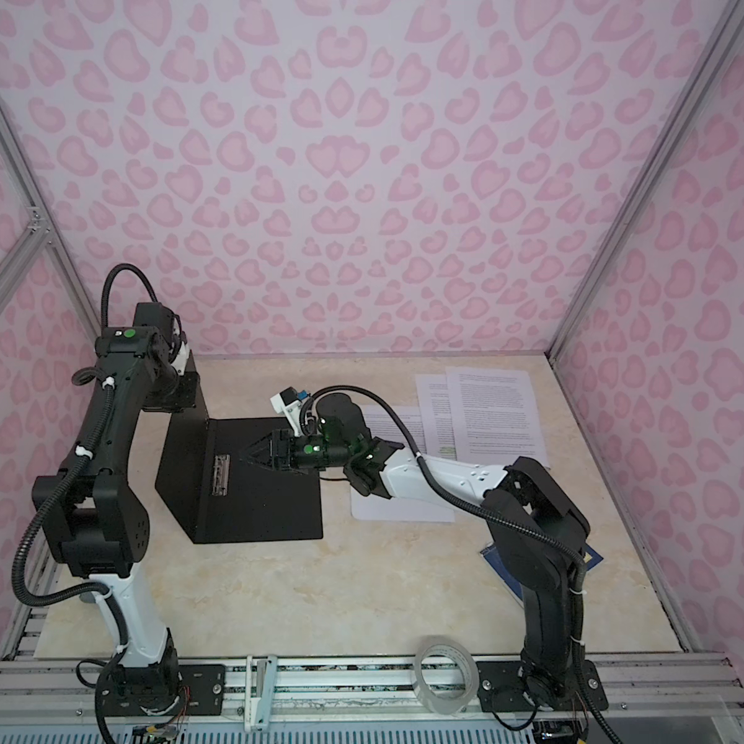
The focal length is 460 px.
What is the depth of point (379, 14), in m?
0.728
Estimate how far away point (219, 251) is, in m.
1.031
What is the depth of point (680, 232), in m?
0.858
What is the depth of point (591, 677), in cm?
75.4
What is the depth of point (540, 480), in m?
0.536
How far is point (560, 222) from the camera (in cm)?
98.7
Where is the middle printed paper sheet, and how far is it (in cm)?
(439, 431), 107.9 cm
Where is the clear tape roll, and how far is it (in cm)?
(439, 705), 71.6 cm
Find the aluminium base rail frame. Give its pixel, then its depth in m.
(695, 700), 0.742 m
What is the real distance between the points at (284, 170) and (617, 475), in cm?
98.0
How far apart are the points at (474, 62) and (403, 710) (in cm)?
106.6
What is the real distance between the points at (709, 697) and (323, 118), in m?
1.170
